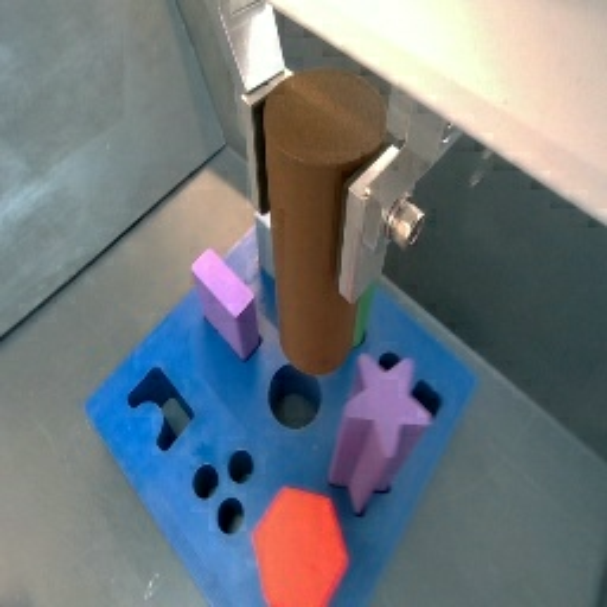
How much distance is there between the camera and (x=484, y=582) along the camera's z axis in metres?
0.288

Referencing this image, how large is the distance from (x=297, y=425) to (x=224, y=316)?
4.04 inches

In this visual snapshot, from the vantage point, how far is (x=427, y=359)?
1.024 ft

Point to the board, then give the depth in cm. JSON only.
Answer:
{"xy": [133, 439], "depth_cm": 28.0}

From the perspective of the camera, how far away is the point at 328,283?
5.56 inches

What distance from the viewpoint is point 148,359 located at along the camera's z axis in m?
0.309

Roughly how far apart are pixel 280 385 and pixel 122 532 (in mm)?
157

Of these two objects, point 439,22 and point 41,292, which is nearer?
point 439,22

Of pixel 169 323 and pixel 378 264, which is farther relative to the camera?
pixel 169 323

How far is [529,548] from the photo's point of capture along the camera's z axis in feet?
0.976

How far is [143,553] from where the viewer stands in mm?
293

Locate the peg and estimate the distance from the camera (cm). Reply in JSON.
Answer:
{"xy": [316, 238], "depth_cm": 12.6}

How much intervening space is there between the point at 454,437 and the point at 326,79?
0.950ft

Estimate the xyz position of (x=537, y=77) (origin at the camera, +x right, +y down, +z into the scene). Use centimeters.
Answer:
(3.9, -2.8, 6.0)

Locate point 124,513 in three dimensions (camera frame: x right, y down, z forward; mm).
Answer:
(-143, 131, 305)

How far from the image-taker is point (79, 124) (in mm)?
401

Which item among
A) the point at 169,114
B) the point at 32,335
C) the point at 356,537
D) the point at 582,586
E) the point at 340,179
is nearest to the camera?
the point at 340,179

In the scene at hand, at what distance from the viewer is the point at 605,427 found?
313 mm

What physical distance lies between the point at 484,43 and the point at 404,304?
34.2 centimetres
